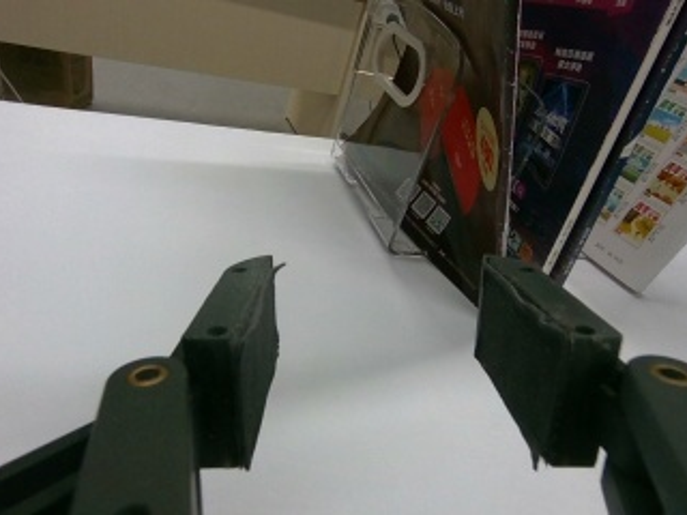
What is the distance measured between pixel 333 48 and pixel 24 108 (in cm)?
138.7

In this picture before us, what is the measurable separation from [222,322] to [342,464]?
145mm

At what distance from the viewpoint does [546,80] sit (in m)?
0.299

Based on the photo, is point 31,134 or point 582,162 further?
point 31,134

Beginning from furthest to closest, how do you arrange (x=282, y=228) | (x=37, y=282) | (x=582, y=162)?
(x=282, y=228) > (x=582, y=162) > (x=37, y=282)

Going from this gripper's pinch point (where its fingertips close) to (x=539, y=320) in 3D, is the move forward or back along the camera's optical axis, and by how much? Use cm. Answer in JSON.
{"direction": "back", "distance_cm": 3.4}

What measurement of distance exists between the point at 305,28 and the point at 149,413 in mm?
1647

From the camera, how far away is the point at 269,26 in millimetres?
1473

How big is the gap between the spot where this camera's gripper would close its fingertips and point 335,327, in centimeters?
15.4

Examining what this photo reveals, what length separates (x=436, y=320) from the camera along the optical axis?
0.294 metres

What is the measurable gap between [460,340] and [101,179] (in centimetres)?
25.9

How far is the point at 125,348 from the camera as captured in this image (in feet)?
0.698

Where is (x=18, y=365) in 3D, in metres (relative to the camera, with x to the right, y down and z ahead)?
(-0.135, 0.045, 0.191)

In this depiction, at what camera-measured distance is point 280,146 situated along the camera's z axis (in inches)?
17.13

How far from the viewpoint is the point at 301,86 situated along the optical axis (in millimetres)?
1648

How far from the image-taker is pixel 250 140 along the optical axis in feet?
1.404

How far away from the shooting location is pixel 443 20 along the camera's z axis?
27.5 cm

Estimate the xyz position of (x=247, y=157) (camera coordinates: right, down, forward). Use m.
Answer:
(-0.082, -0.086, 0.399)

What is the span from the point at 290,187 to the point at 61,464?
328mm

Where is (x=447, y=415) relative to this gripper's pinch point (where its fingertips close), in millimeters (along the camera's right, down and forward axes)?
(44, 72, 122)

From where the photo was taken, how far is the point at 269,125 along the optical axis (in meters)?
2.142

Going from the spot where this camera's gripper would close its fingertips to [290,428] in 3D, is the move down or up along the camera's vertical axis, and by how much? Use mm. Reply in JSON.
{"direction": "down", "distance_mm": 67}

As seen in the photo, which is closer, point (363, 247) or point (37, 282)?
point (37, 282)

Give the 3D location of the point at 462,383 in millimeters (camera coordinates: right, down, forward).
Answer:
(65, 69, 257)

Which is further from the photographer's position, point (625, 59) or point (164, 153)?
point (164, 153)

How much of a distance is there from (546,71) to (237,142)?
25.4 centimetres

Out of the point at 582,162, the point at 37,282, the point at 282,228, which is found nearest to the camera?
the point at 37,282
